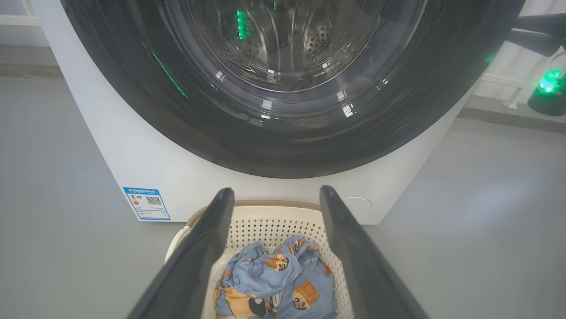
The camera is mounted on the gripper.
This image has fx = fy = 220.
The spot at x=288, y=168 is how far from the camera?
352mm
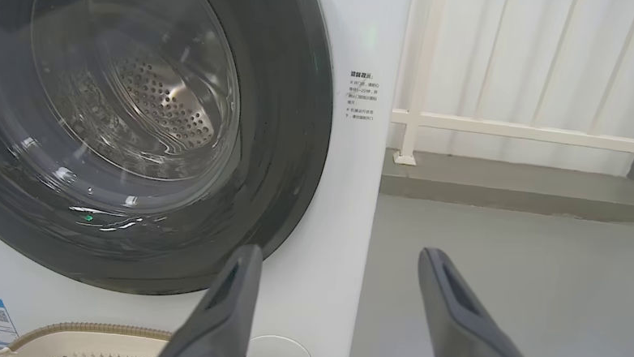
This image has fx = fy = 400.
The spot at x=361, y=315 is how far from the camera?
746mm
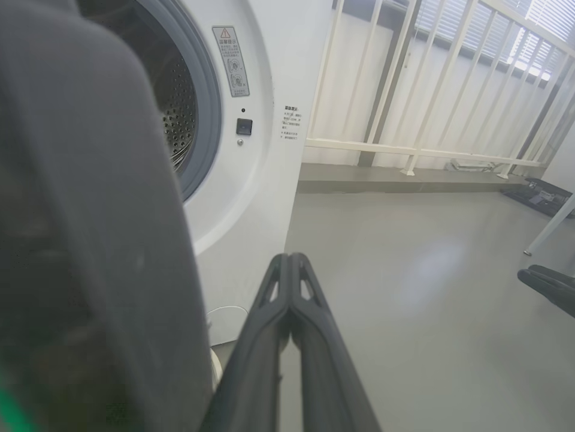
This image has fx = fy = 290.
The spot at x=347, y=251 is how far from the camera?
1018mm
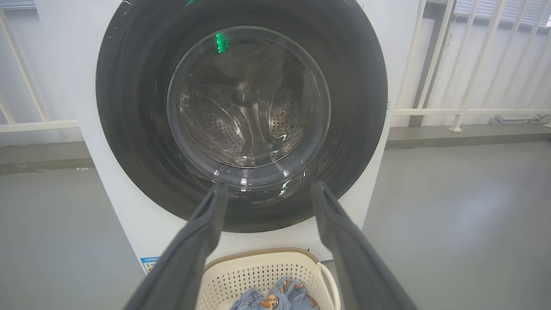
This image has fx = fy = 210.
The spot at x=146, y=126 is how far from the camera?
349mm
